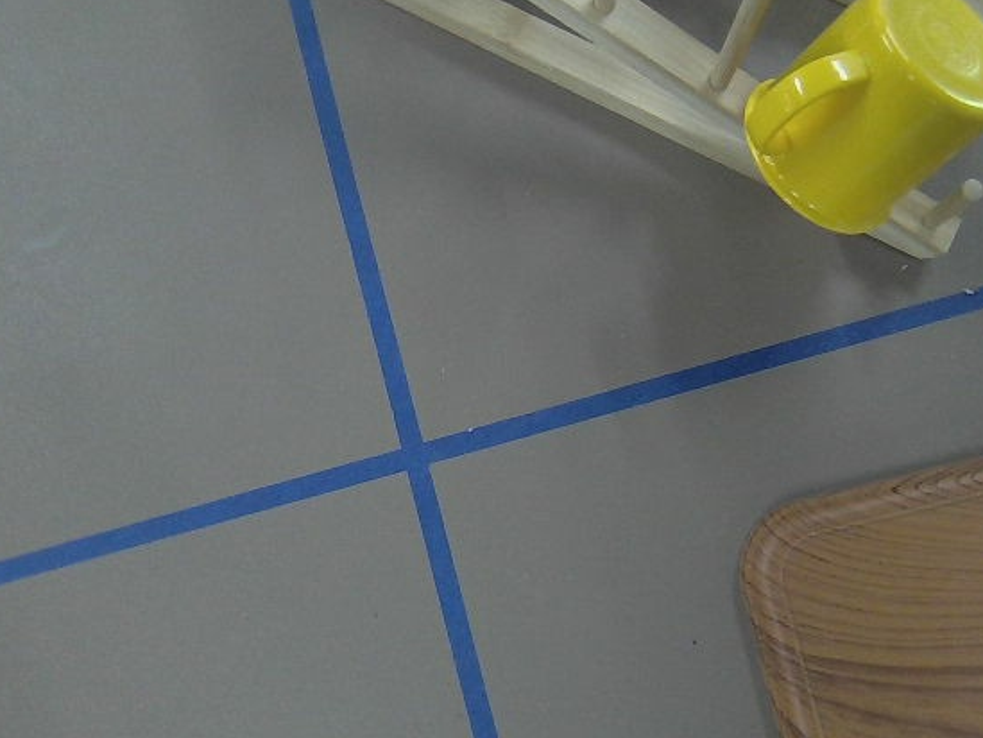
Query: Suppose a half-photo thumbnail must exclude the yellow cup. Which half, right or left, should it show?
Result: left
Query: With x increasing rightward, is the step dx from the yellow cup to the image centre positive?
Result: no
